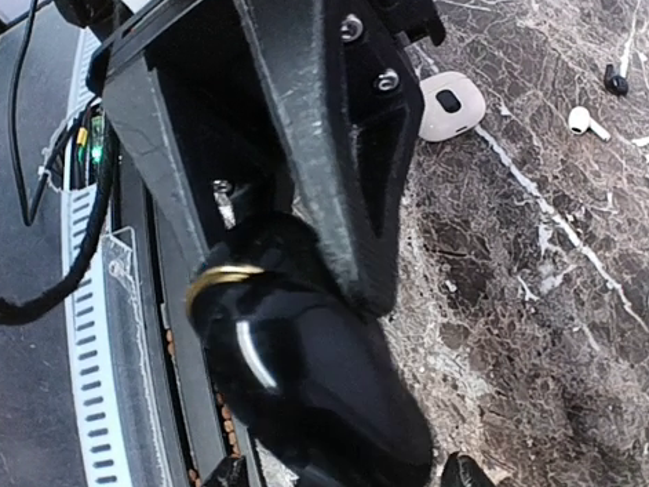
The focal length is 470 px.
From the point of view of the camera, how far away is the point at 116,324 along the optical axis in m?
0.301

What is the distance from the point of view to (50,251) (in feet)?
1.110

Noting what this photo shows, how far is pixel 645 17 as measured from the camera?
1.015 ft

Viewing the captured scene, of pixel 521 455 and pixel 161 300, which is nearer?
pixel 521 455

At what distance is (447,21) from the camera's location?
342mm

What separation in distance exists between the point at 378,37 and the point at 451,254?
186 mm

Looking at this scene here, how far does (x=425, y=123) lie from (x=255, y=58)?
0.716 ft

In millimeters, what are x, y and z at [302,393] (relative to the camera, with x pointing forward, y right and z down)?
(62, -3, 20)

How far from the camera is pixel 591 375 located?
0.231 m

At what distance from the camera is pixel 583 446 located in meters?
0.218

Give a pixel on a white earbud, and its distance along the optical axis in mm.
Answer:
[587,120], 277 mm

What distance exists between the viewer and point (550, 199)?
27.3 centimetres

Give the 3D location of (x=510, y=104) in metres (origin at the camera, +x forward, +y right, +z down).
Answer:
(0.303, 0.130, -0.098)

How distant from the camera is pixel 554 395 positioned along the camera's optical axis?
0.762ft

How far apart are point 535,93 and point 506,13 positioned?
0.087 metres

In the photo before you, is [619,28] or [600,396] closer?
[600,396]

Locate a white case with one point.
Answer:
(449,105)

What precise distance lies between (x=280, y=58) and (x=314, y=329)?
0.180 feet

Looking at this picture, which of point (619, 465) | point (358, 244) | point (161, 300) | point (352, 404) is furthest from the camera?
point (161, 300)
